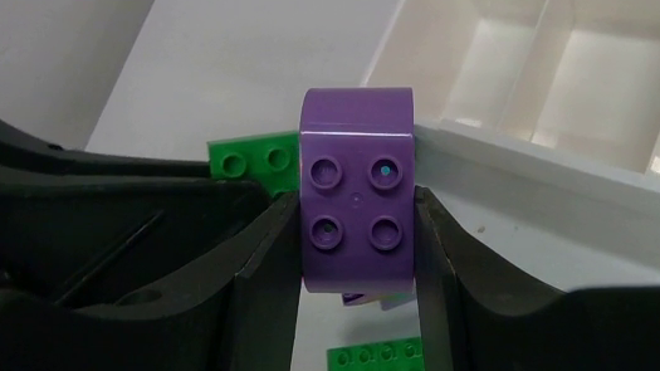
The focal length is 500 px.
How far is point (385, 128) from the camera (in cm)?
13.3
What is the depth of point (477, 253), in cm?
9.4
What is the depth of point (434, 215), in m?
0.119
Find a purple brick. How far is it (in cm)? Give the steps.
Position in the image: (356, 131)
Endpoints: (355, 88), (359, 292)
Span in pixels = sqrt((359 - 355)^2 + (292 - 88)^2) = 204 px
Physical span: about 5.7 cm
Distance = focal length * physical span / span in pixels = 500 * 5.7 / 204 = 14.0 cm
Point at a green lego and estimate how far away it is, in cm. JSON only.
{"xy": [387, 367], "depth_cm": 30.5}
